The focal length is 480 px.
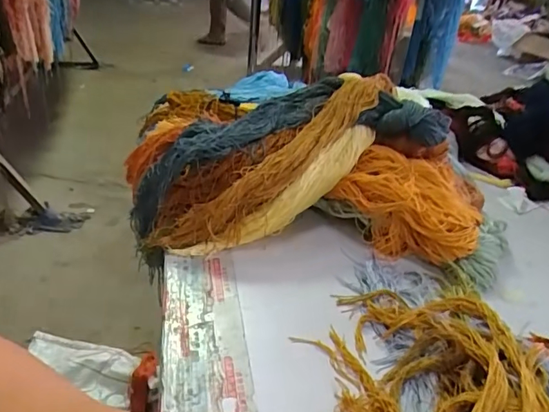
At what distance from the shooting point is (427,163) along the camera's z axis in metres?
0.655

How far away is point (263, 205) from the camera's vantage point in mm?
595

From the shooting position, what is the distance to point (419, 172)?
0.642 meters

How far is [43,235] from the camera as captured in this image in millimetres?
1535

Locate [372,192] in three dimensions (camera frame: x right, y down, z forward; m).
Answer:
(0.127, -0.018, 0.619)

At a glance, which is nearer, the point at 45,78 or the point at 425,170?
the point at 425,170

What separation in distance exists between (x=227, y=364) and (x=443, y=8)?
148.8 centimetres

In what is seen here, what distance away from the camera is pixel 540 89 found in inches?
32.82

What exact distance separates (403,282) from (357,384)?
0.173 meters

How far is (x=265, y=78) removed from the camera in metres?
0.959

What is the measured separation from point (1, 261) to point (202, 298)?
1161 millimetres

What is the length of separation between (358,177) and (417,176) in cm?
8.0

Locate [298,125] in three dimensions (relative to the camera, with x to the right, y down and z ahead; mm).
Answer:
(32, -109, 647)

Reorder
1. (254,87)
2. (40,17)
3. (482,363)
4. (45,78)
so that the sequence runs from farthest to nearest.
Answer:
(45,78)
(40,17)
(254,87)
(482,363)

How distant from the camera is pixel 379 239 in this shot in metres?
0.637

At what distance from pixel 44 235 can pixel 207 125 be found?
1.119 meters

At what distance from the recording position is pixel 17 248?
58.67 inches

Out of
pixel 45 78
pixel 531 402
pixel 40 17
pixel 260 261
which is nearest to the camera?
pixel 531 402

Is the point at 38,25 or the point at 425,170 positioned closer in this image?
the point at 425,170

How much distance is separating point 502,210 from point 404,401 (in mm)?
445

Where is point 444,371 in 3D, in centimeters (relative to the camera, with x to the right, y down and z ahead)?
(16.1, 15.7, 45.2)

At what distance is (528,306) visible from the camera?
22.54 inches
